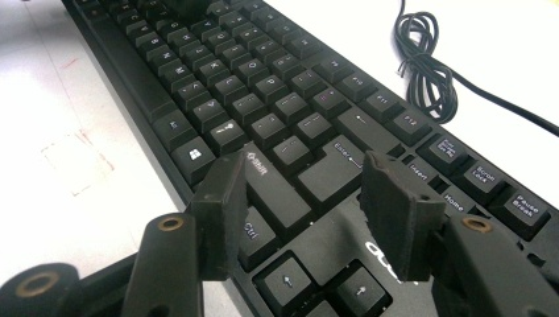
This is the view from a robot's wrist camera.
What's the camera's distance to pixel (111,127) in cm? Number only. 17
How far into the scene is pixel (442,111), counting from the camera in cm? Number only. 16
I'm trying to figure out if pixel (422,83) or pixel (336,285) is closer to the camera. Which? pixel (336,285)
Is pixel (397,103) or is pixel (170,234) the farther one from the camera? pixel (397,103)
